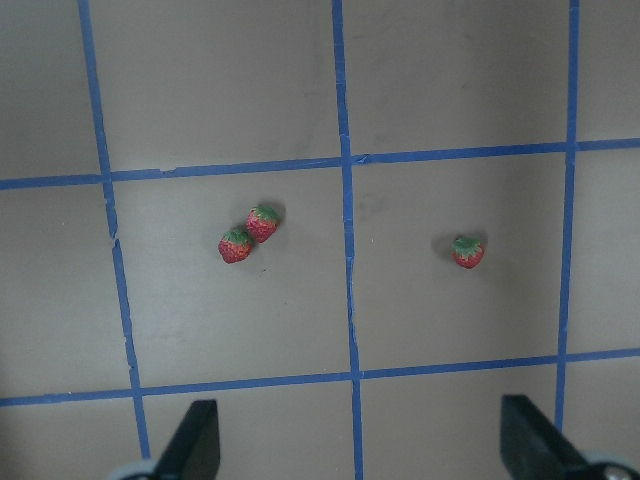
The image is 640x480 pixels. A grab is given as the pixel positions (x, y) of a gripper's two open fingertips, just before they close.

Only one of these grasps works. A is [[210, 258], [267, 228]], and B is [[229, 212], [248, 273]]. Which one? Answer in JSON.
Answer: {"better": "B", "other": "blocked"}

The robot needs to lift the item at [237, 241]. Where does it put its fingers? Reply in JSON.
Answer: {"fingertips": [[216, 229], [257, 258]]}

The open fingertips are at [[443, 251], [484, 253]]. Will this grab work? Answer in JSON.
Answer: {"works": true}

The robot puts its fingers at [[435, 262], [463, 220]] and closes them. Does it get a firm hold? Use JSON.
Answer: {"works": false, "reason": "slips"}

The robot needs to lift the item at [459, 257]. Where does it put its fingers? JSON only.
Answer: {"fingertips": [[451, 271], [477, 229]]}

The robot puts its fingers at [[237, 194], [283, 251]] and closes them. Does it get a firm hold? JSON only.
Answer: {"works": true}

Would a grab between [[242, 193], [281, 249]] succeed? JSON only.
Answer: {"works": true}

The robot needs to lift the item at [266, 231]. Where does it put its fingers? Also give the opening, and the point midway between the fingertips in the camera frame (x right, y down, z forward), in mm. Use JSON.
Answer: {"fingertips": [[240, 208], [284, 234]], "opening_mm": 52, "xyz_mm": [-61, -21, 481]}

